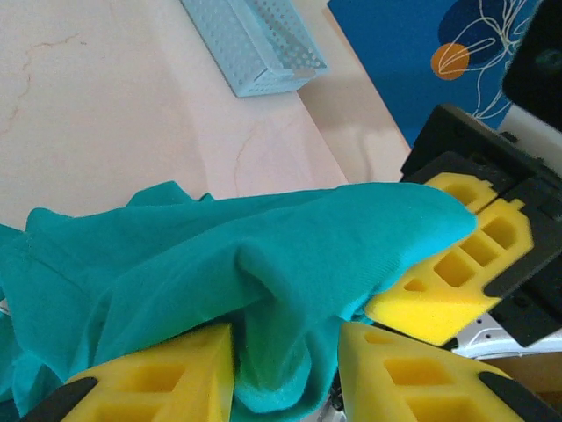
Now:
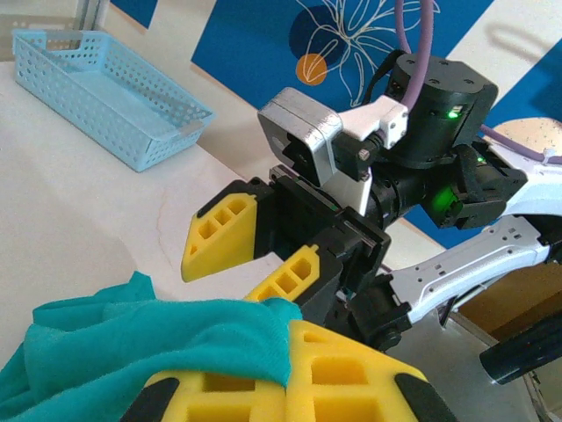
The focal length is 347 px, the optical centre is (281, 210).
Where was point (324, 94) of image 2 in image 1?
[449, 94]
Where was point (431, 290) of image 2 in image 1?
[488, 337]
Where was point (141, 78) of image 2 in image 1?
[270, 3]
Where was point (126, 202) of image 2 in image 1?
[218, 122]
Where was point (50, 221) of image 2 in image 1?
[147, 111]
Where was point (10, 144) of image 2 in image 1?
[134, 20]
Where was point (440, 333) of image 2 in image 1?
hidden
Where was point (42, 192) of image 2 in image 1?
[148, 80]
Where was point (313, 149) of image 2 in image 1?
moved
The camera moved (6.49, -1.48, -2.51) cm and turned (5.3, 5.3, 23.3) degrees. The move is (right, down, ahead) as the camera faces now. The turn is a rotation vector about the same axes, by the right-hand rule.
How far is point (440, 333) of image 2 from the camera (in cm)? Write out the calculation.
Same point in image 1: hidden, so can't triangulate
Depth ~ 74.1 cm
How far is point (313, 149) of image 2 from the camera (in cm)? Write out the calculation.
Same point in image 1: it moved, so can't triangulate
Depth ~ 16.7 cm
